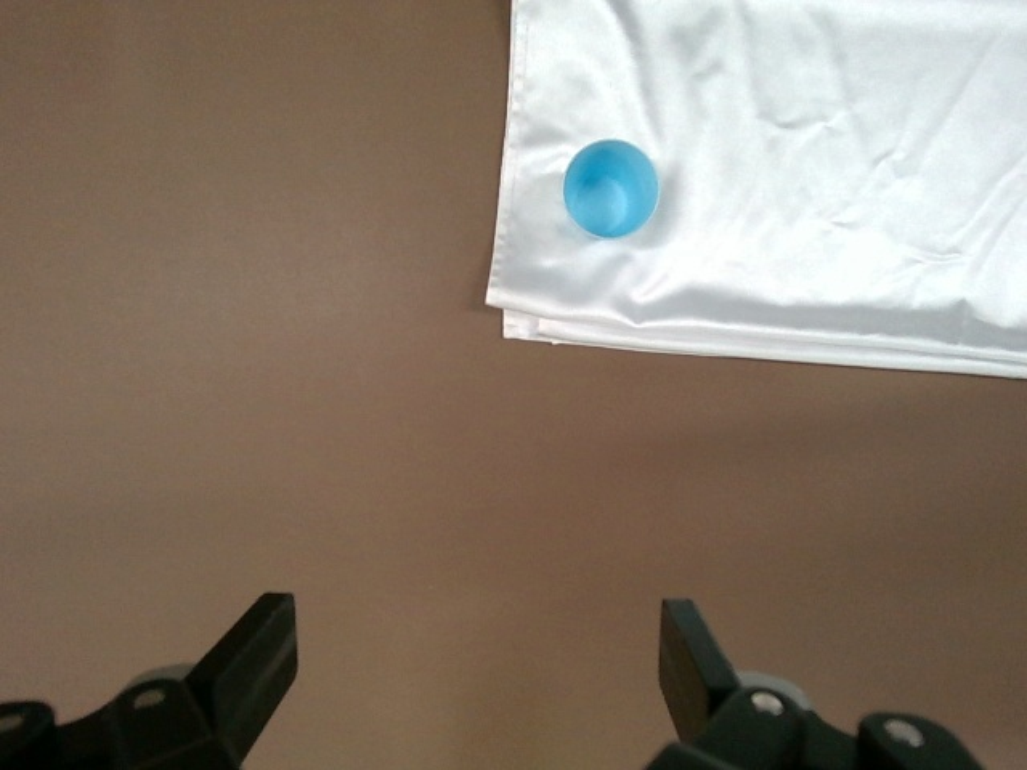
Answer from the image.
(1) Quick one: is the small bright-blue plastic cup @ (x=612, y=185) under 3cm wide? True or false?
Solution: False
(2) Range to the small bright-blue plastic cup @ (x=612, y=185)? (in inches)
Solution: 20
